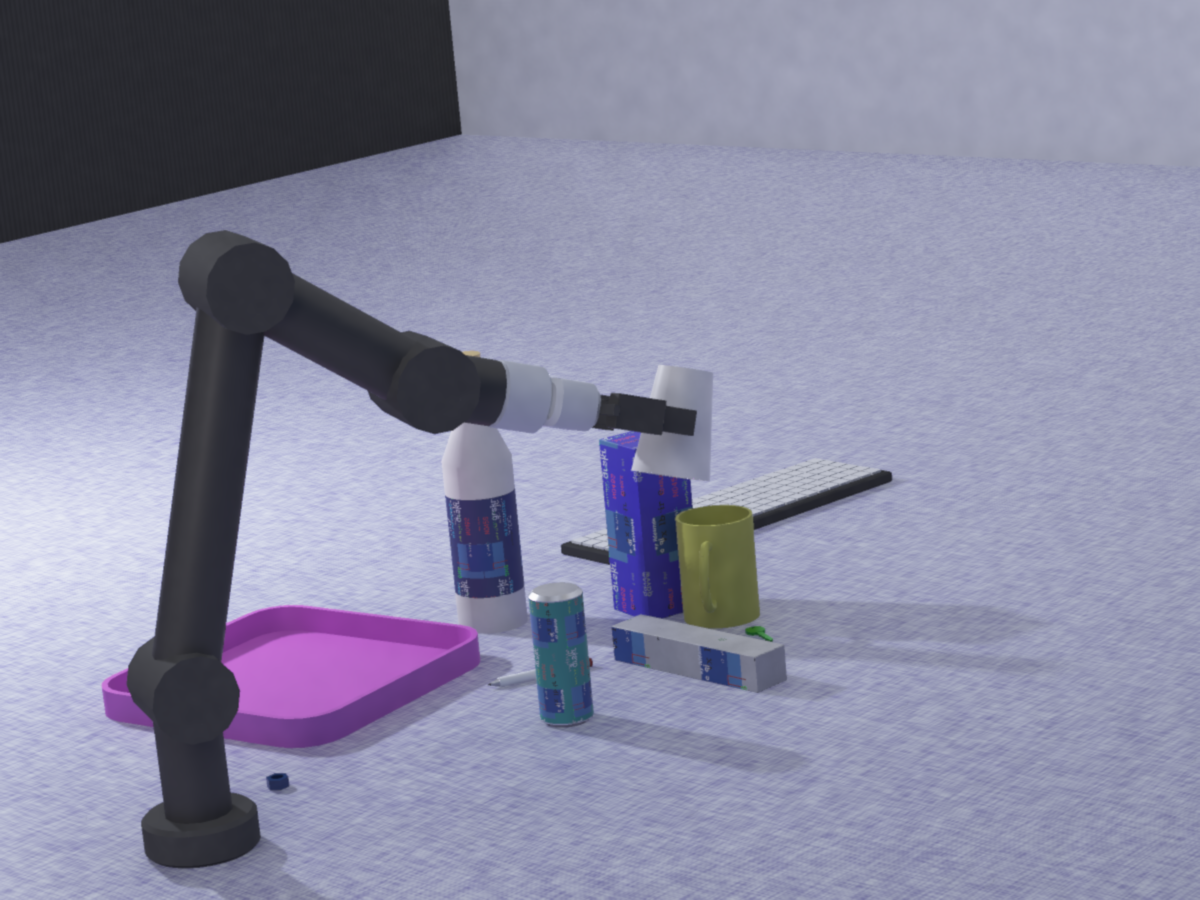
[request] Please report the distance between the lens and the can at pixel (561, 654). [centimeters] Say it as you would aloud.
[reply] two hundred eighty-seven centimetres
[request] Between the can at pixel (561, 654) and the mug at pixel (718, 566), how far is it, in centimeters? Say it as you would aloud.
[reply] thirty-two centimetres
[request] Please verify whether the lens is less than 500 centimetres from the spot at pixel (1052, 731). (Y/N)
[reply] Y
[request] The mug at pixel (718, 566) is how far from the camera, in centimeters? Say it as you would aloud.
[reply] three hundred fourteen centimetres
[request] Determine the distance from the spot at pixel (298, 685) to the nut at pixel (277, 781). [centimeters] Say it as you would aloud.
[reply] thirty centimetres
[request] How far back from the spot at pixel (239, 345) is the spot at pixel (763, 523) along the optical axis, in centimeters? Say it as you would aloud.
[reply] ninety-five centimetres
